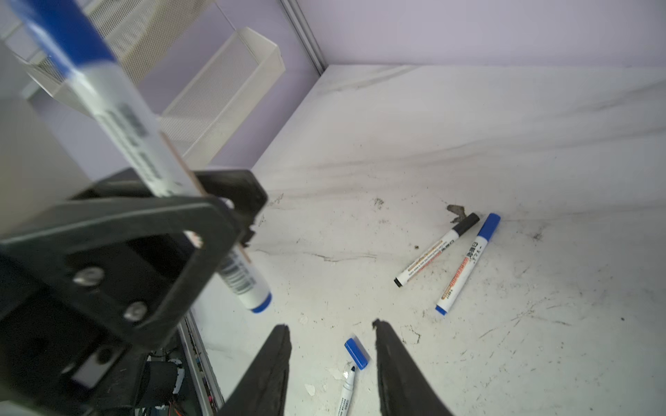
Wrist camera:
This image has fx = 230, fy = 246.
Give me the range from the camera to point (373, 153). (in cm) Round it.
46 centimeters
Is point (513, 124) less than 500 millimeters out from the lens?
yep
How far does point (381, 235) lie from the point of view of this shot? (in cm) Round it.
37 centimeters
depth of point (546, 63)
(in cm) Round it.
36 centimeters
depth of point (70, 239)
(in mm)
78 millimeters
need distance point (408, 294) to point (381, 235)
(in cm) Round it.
9 centimeters
